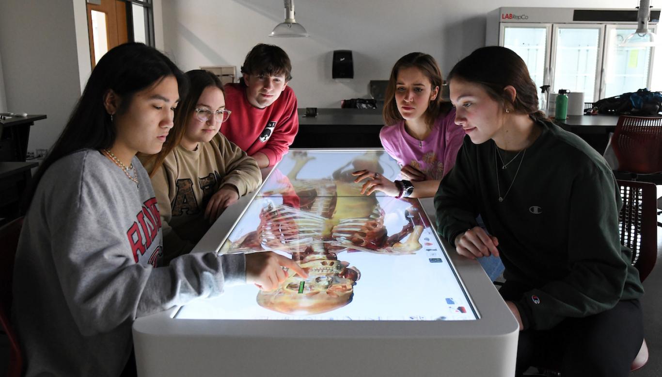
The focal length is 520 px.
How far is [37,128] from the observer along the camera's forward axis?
5.82 m

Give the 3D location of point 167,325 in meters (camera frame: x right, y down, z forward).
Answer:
(-0.26, 0.22, 0.85)

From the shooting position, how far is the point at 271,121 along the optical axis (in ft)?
8.09

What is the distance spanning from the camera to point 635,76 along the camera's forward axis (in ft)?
22.9

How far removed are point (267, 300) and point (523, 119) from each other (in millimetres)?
847

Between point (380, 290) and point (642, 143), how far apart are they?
342 cm

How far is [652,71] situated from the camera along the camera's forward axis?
6852 mm

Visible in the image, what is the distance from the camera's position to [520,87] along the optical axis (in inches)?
52.9

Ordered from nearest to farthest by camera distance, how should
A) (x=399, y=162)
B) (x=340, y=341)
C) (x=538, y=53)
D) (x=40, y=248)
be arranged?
(x=340, y=341) < (x=40, y=248) < (x=399, y=162) < (x=538, y=53)

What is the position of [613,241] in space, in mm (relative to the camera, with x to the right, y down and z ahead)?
(646, 122, 1199)

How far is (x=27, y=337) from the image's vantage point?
41.1 inches

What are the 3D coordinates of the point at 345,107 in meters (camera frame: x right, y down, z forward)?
(0.19, -1.04, 6.74)

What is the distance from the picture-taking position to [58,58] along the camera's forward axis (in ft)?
18.4

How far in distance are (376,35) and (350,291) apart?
6.50 metres

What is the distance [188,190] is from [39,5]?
5023mm

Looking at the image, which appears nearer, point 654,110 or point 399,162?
point 399,162

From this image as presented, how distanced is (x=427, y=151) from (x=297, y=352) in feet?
4.56

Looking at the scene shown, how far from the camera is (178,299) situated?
918mm

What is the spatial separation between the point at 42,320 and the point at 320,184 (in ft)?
3.43

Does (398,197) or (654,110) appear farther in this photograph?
(654,110)

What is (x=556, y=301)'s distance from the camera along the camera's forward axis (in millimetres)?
1152

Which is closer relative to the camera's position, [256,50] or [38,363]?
[38,363]

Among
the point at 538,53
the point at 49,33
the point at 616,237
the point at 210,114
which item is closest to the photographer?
the point at 616,237
